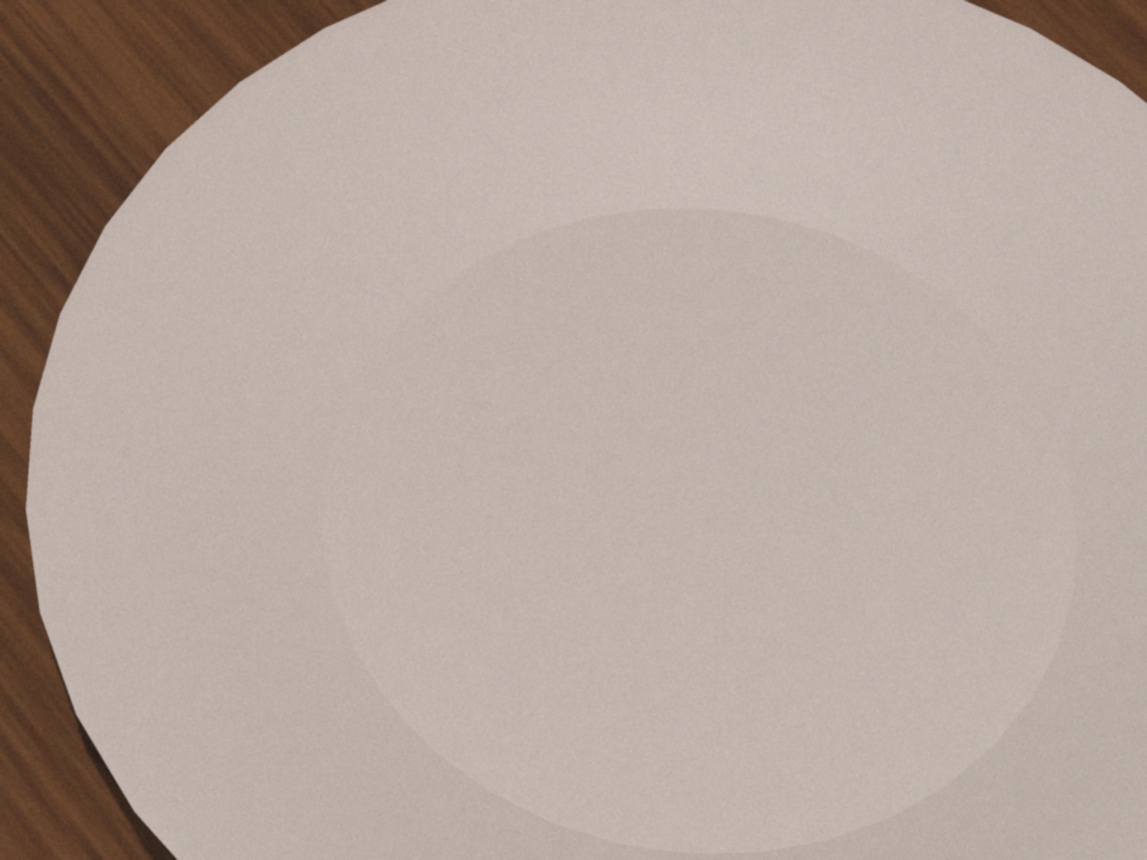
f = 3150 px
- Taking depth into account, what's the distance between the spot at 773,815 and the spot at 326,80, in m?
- Around 0.167 meters, point to point.
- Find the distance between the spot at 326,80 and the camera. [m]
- Around 0.597 meters.
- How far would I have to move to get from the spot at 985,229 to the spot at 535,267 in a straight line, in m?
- That's roughly 0.086 meters.
